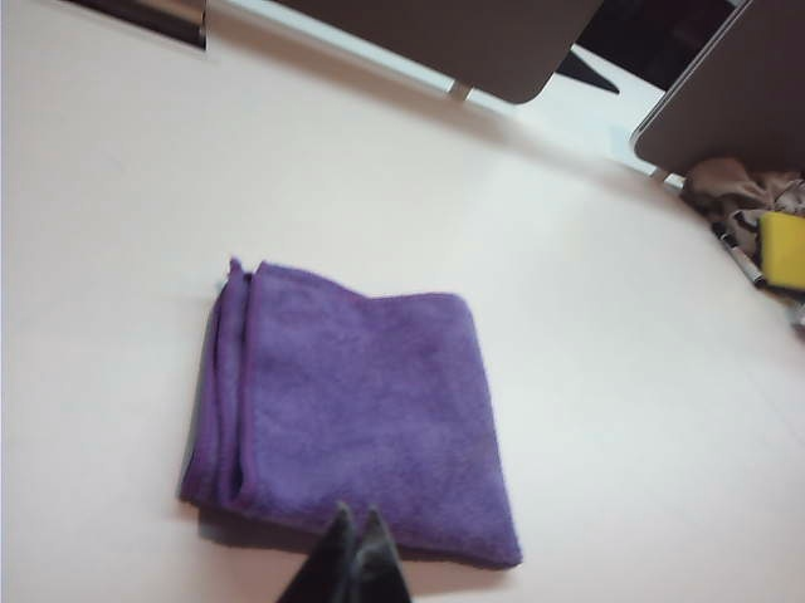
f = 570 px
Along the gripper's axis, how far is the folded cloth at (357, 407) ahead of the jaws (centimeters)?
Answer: roughly 14.6 centimeters
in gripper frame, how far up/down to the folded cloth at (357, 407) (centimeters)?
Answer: down by 9.4 centimeters
